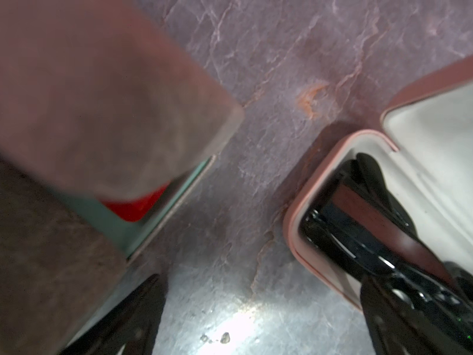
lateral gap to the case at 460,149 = 8.2 cm to the right
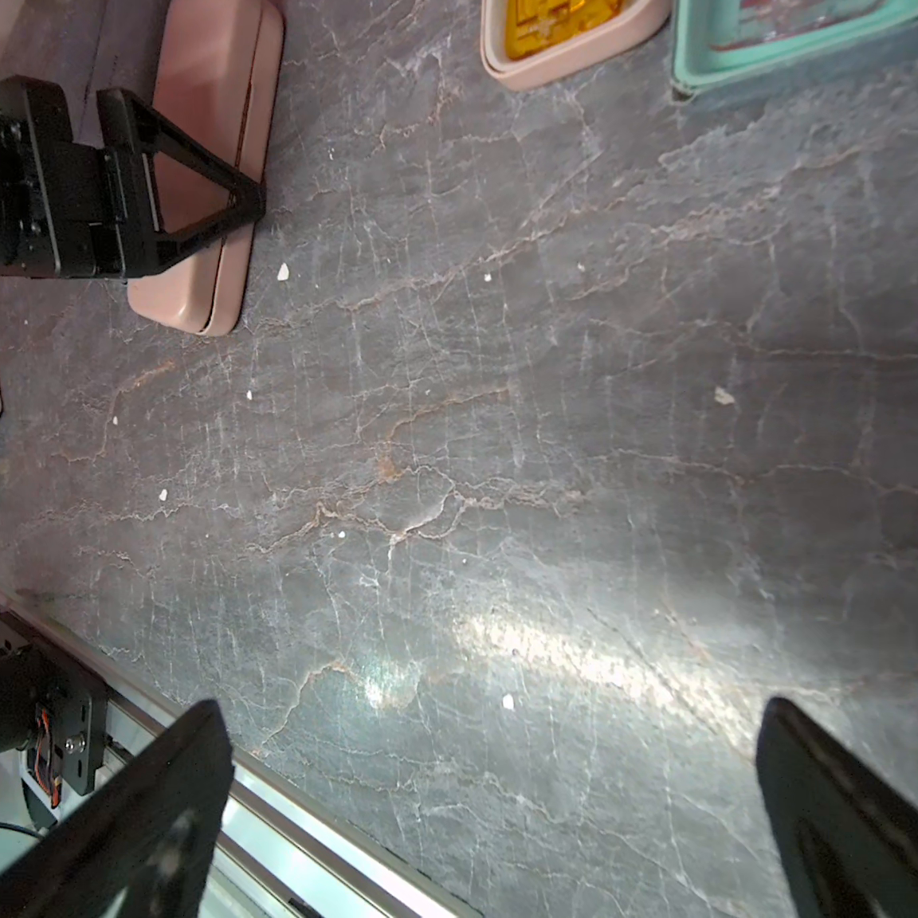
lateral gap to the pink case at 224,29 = 13.1 cm to the left
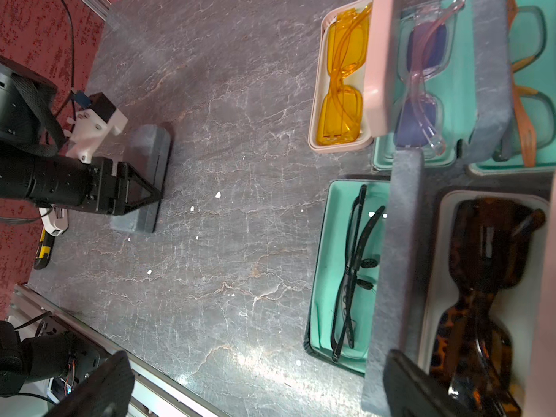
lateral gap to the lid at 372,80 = 8.5 cm to the right
